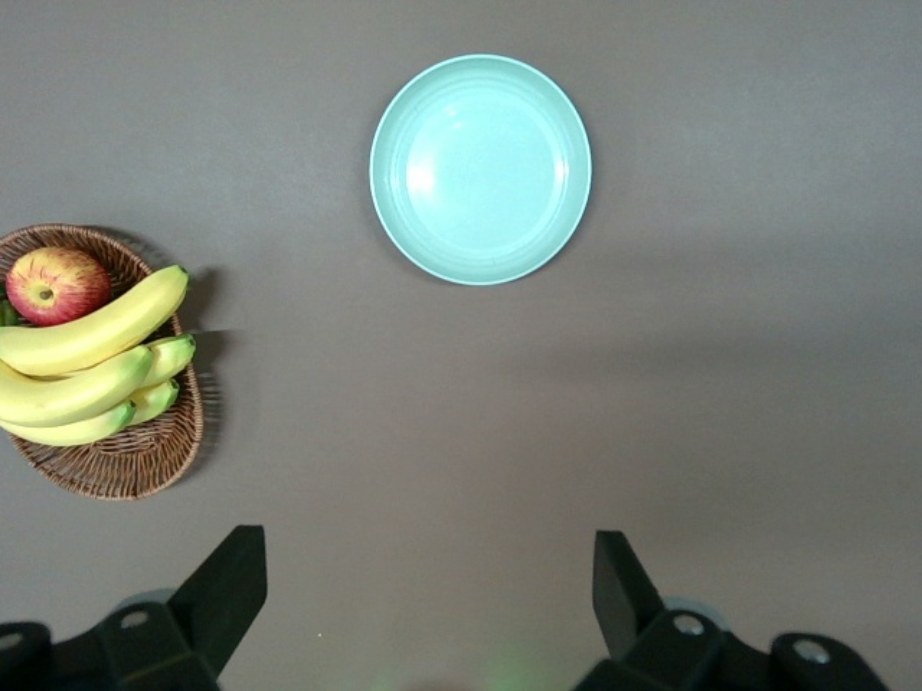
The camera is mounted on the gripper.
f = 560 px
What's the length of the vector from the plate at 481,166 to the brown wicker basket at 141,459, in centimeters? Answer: 45.8 centimeters.
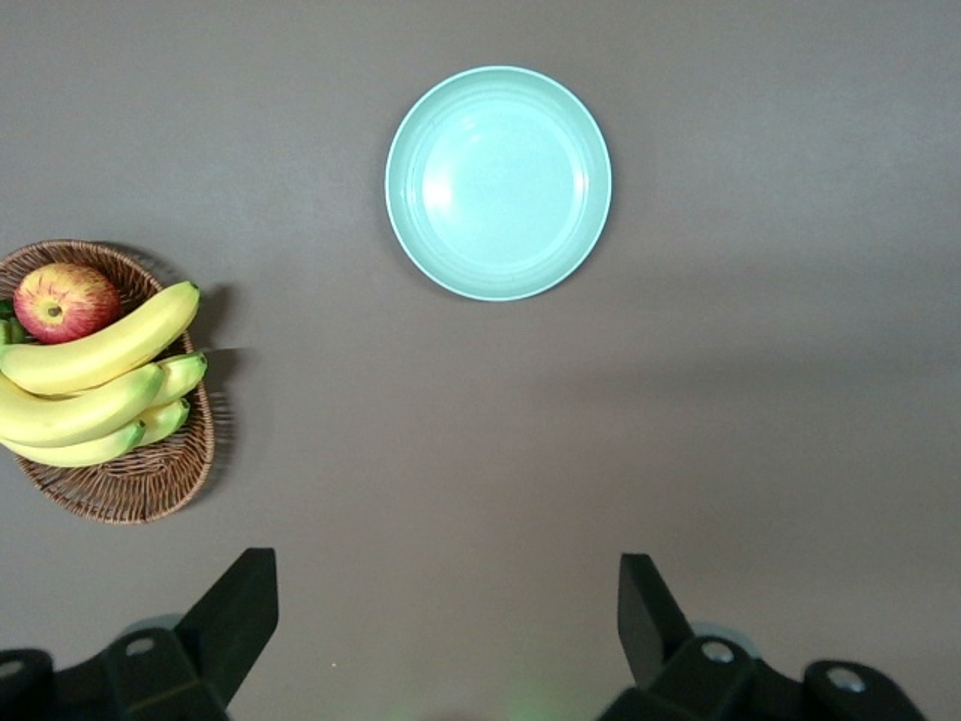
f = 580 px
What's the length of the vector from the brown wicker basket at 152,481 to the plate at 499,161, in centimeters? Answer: 46.7 centimeters.
